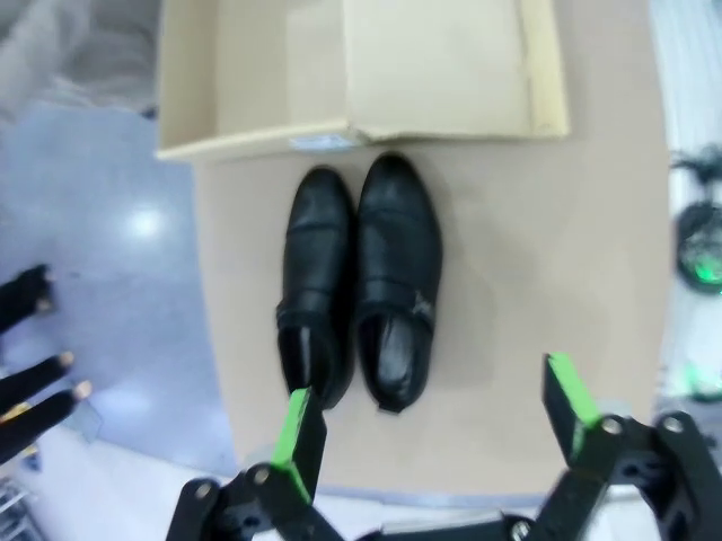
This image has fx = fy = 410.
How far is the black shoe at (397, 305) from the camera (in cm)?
42.4
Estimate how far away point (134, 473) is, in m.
2.017
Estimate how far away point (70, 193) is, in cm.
169.2
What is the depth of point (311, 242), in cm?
42.5
